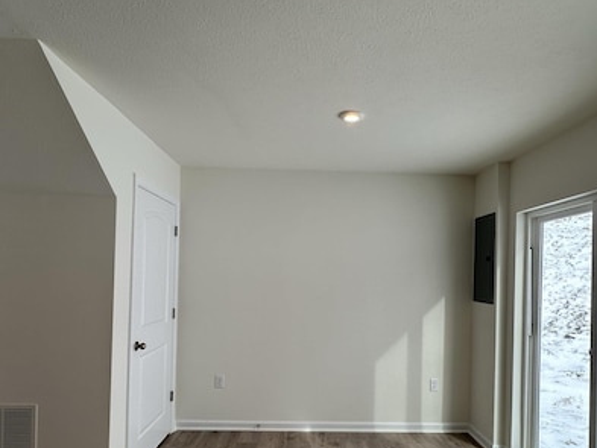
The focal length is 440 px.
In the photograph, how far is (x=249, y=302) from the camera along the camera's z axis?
3912mm

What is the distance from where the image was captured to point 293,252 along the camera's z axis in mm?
3969

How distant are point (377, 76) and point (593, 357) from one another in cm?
201

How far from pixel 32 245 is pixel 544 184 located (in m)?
3.31

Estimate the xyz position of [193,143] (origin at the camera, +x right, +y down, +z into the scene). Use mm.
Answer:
(-759, -568, 3341)

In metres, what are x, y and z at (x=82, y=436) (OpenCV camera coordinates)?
(-1.26, 1.26, 2.50)

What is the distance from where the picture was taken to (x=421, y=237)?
13.1ft

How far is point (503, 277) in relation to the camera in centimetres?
341

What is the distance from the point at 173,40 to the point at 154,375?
2442 mm

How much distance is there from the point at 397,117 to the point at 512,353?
2.02m

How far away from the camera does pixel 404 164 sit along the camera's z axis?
3.75 metres

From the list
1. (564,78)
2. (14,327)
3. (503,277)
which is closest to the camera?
(564,78)

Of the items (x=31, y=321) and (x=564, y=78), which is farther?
(x=31, y=321)

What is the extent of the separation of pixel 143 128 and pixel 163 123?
20 centimetres

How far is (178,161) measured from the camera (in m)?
3.89

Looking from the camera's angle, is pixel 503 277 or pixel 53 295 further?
pixel 503 277

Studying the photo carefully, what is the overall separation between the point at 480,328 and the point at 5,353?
3496 millimetres

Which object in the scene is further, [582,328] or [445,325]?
[445,325]

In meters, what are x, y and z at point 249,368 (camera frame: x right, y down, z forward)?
(-0.43, 1.31, 3.83)

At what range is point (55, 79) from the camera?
209 cm

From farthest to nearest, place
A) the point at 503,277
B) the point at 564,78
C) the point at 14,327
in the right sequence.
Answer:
the point at 503,277, the point at 14,327, the point at 564,78

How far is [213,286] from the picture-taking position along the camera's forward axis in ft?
12.9

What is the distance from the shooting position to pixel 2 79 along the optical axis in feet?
6.92
